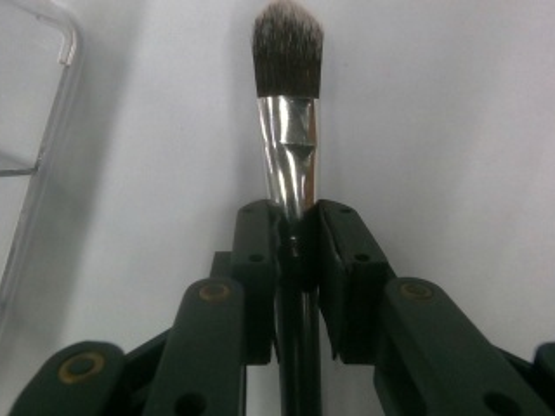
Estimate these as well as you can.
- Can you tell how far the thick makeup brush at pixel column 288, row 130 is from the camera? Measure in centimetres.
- Approx. 8.6 cm
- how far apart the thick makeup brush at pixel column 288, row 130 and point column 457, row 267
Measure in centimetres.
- Approx. 6.8 cm
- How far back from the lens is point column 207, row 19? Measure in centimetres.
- Approx. 9.8 cm
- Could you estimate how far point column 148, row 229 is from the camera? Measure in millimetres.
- Approx. 104 mm
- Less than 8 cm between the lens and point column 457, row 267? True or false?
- False
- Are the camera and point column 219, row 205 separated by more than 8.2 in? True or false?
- False
